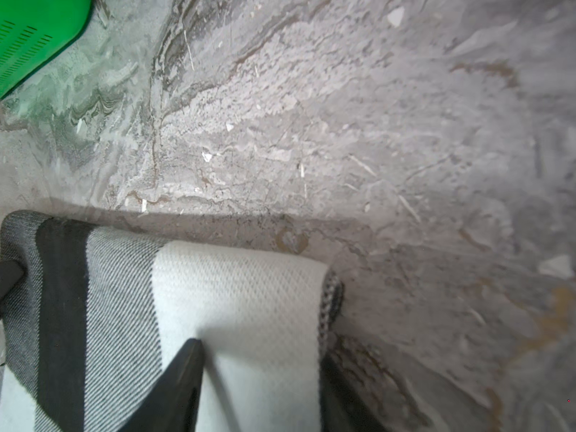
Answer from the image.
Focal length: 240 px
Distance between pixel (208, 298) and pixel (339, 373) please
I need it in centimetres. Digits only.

5.2

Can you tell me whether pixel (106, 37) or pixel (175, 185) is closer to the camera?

pixel (175, 185)

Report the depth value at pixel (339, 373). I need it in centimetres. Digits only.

7.6

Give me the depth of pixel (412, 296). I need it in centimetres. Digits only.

8.8

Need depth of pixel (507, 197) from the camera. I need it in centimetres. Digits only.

8.0

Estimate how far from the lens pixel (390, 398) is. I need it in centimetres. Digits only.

8.9

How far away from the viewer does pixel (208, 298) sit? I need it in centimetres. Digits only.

9.3

